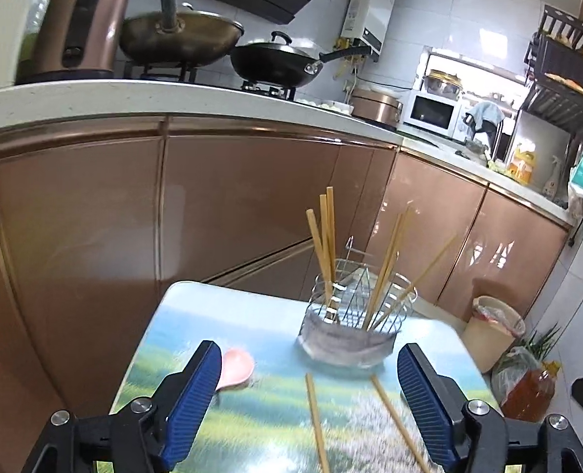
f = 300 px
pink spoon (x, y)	(x=235, y=367)
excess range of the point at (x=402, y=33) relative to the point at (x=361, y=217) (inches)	12.4
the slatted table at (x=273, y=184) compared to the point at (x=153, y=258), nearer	slatted table not visible
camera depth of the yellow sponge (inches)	not in view
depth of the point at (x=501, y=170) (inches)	52.2
